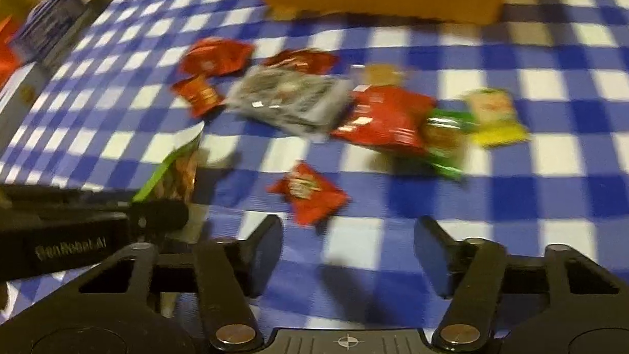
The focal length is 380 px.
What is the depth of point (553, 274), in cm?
7.2
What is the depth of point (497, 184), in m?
0.194
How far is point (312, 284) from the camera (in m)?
0.183
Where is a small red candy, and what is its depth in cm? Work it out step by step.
Position in the image: (312, 197)
Endpoints: (288, 172), (328, 215)
Apparent size = sqrt((328 - 288)^2 + (215 - 172)^2) = 59 px
Physical size ≈ 3.2 cm
Distance = focal length * physical size / apparent size = 380 * 3.2 / 59 = 20.6 cm
